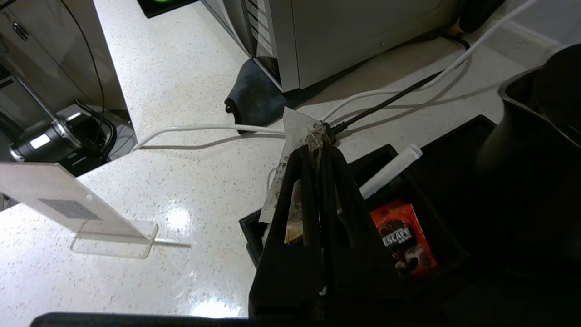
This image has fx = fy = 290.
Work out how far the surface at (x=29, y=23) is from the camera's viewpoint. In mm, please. 1057
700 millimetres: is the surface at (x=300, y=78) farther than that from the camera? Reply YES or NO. NO
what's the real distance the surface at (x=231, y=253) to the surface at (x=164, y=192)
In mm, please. 129
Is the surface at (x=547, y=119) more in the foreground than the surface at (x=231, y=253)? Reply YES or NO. YES
